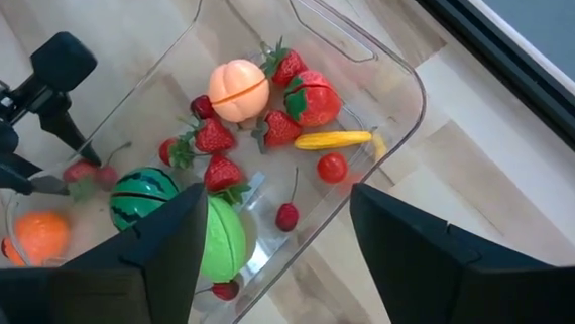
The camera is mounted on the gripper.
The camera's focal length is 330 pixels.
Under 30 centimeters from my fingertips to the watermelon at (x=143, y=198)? yes
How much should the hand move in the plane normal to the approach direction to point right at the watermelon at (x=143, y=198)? left: 9.8 centimeters, then down: 7.5 centimeters
